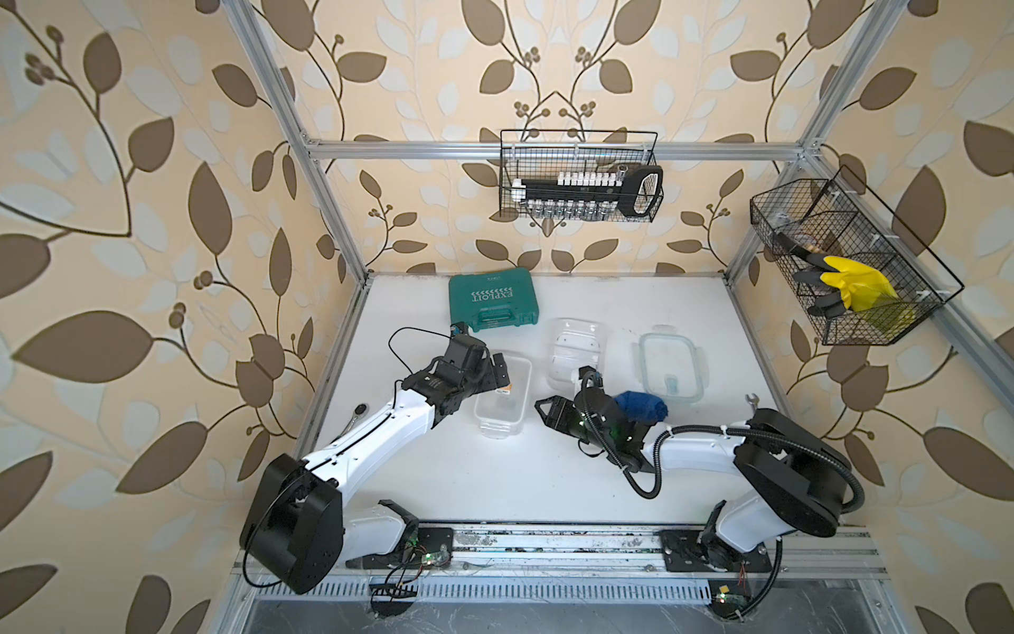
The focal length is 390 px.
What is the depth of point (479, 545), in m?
0.76
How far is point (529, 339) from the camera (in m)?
1.09
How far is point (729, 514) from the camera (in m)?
0.62
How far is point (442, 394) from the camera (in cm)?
59.2
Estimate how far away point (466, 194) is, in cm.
103.9
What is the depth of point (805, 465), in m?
0.47
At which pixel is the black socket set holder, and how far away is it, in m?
(638, 190), 0.853 m
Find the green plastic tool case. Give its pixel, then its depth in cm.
(477, 301), 110.4 cm
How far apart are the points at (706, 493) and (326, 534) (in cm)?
73.5
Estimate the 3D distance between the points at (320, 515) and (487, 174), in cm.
82.4
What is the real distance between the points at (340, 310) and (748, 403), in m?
1.14
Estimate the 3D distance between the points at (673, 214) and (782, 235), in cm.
34.5
